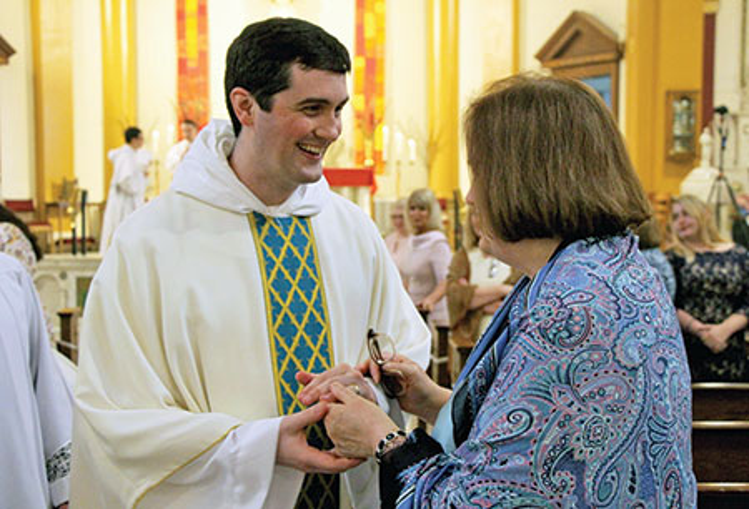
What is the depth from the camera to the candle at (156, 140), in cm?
1381.2
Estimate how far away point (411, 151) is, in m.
14.10
